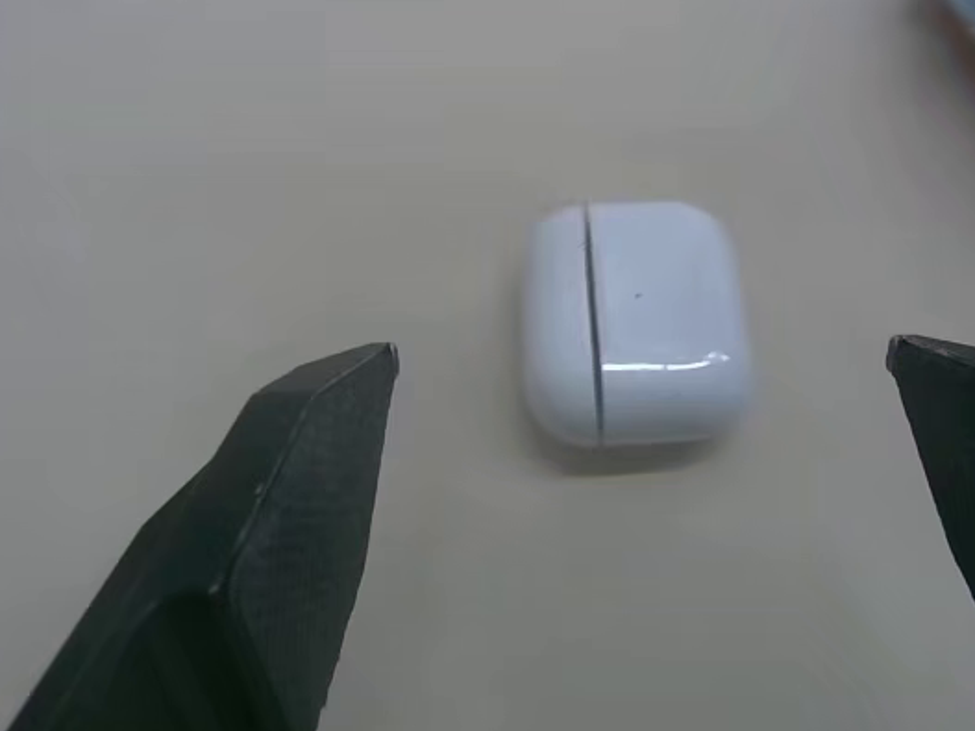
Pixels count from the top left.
**Question:** Would the small glossy white case at (633,330) go between two walls 2.4 centimeters apart?
**Answer:** nope

